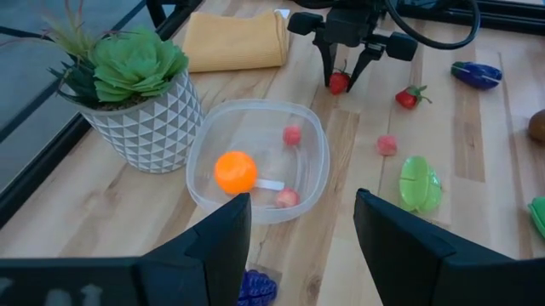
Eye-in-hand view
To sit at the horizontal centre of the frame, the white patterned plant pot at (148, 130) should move right.
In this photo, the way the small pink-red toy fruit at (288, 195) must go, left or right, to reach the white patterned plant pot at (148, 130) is left.
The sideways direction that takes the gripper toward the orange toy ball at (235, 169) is left.
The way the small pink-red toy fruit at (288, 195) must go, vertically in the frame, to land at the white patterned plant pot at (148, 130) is up.
